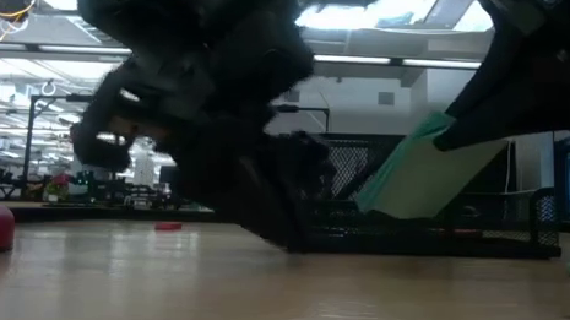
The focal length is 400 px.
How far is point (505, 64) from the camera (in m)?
0.22
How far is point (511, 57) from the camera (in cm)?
21.5
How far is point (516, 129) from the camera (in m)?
0.23
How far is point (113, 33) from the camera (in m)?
0.32
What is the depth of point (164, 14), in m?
0.34
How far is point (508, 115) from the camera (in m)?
0.22
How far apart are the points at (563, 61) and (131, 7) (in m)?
0.29
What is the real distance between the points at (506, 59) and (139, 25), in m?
0.27
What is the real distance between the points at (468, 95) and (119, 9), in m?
0.26
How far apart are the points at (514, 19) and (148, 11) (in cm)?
26.7
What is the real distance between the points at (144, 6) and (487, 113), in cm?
26.6
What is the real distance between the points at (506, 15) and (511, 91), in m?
0.04
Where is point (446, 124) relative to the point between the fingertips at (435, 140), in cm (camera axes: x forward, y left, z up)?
-0.9, -0.4, 0.9
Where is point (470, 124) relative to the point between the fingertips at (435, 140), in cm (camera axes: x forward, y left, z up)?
-1.9, -1.4, 0.8
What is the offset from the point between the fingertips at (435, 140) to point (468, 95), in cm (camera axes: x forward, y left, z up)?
-1.4, -1.5, 2.5
